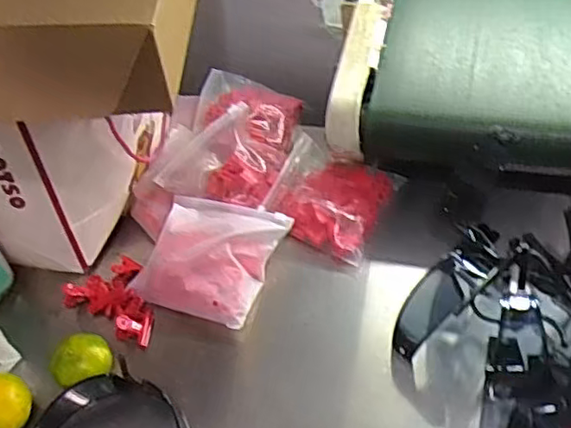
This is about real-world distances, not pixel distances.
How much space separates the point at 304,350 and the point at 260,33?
1.919ft

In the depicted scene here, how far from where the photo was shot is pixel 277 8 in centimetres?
100.2

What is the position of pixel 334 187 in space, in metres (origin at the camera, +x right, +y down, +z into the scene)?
(0.057, -0.030, 0.737)

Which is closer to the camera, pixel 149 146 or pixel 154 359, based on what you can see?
pixel 154 359

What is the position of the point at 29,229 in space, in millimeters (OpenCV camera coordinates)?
(-273, 16, 702)

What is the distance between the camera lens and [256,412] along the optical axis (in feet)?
1.929

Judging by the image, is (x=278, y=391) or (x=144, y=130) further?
(x=144, y=130)

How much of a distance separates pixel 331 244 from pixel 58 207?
29.1 centimetres

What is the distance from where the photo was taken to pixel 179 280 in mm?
667

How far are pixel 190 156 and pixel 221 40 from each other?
0.341m

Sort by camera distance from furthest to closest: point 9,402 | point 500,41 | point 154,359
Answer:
1. point 500,41
2. point 154,359
3. point 9,402

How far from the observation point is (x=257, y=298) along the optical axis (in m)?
0.672

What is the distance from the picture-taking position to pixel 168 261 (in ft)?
2.243

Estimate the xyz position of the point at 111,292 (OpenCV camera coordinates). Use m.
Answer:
(-0.186, 0.084, 0.698)

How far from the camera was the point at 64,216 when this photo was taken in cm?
68.3

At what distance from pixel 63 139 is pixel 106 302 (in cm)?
17.8

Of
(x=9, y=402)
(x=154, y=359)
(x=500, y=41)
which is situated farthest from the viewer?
(x=500, y=41)

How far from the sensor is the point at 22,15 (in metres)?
0.617

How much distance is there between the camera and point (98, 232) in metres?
0.731

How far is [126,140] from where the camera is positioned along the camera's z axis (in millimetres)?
703

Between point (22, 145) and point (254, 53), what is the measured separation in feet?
1.623

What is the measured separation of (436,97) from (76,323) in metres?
0.457

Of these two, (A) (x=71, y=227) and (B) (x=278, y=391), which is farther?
(A) (x=71, y=227)
